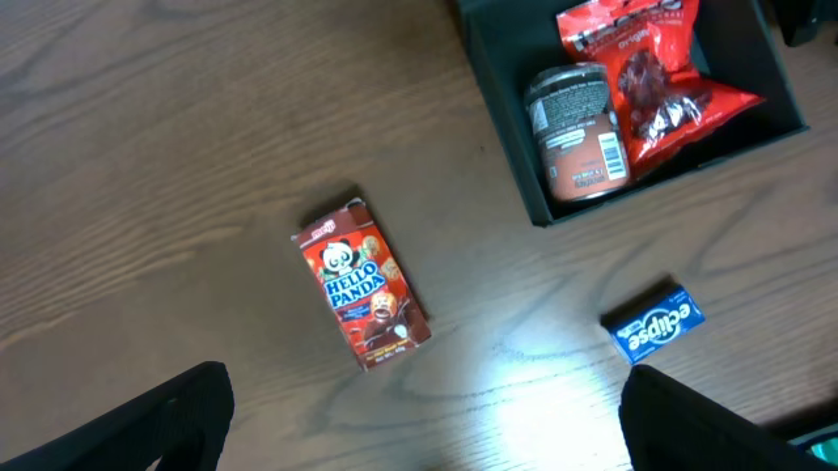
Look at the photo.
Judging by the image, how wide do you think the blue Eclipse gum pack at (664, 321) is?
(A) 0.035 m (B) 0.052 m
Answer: A
